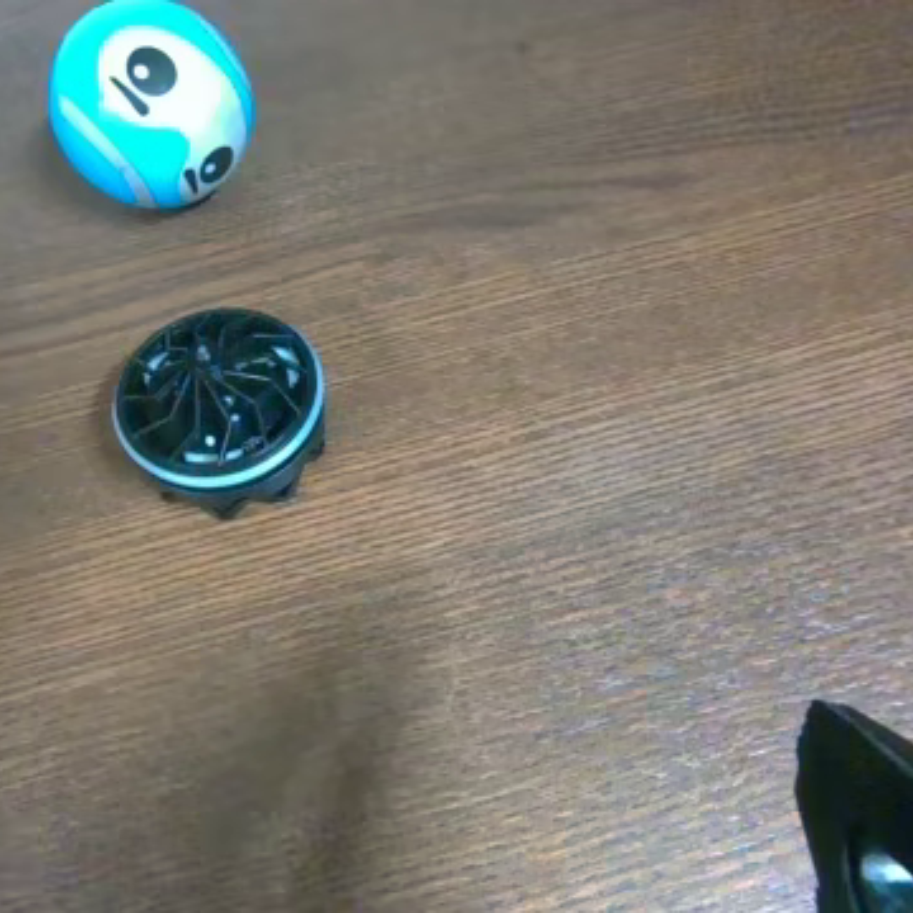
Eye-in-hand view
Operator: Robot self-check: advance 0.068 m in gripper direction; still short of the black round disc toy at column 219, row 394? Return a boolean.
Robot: True
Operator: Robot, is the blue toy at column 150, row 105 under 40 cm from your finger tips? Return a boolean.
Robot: True
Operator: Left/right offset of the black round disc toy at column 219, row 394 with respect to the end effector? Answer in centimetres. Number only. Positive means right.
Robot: -3.4
